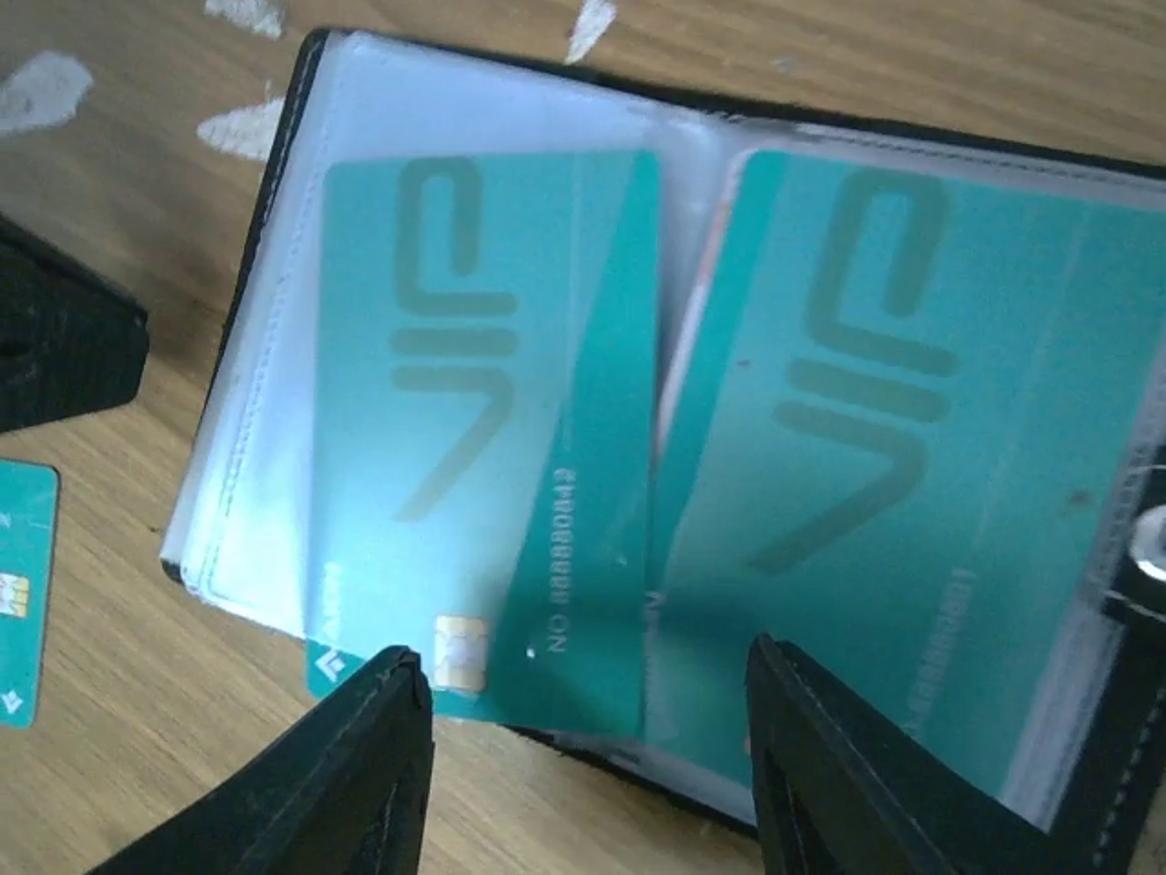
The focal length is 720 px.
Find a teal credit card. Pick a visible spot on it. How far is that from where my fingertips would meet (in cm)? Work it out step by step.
Where the fingertips would meet: at (589, 685), depth: about 9.6 cm
Teal credit card: at (30, 487), depth: about 14.6 cm
Ahead = object depth - fingertip depth = 14.6 - 9.6 = 5.0 cm
Right of the fingertips: about -11.5 cm
Down from the fingertips: about -2.3 cm
Distance = sqrt(ahead^2 + right^2 + down^2) = sqrt(5.0^2 + (-11.5)^2 + (-2.3)^2) = 12.7 cm
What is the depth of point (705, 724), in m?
0.099
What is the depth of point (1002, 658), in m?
0.089
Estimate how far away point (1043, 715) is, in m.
0.088
